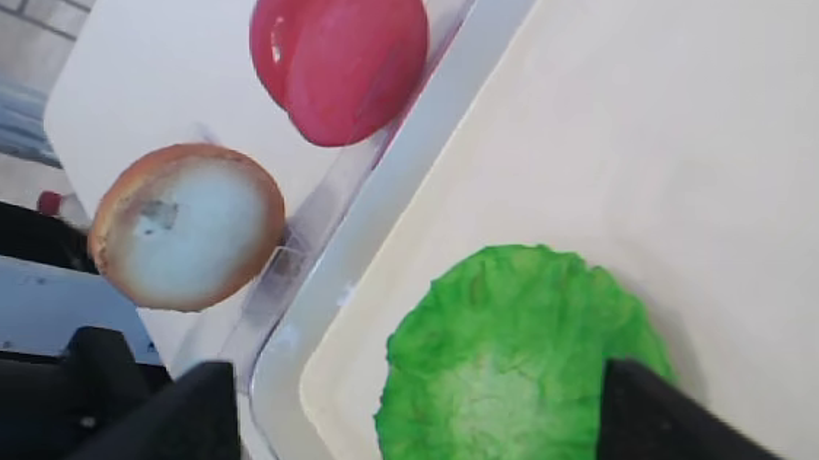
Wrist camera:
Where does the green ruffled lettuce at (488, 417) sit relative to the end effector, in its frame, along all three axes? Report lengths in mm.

right: 28, then down: 89, then forward: 128

